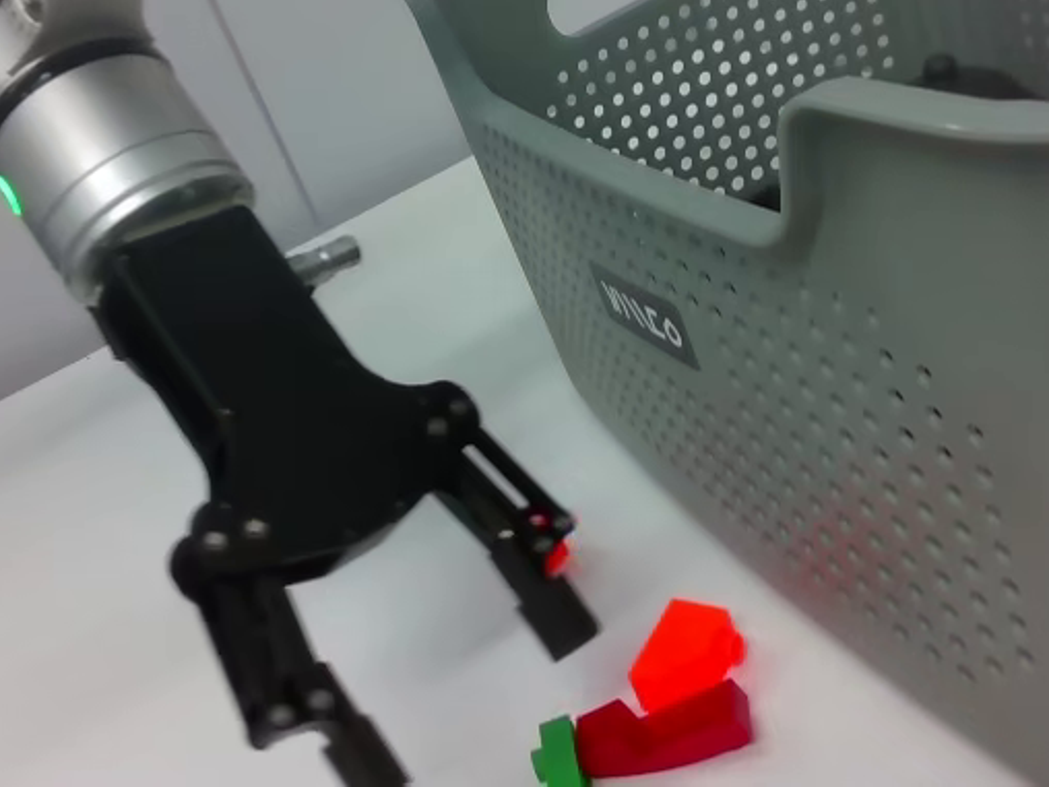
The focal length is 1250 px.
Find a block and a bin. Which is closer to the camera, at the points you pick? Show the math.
Block: pixel (674, 697), depth ~ 34.3 cm
Bin: pixel (946, 416), depth ~ 22.7 cm
Depths: 22.7 < 34.3
Closer to the camera: bin
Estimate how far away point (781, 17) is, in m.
0.523
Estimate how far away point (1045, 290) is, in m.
0.185
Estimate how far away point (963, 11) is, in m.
0.525
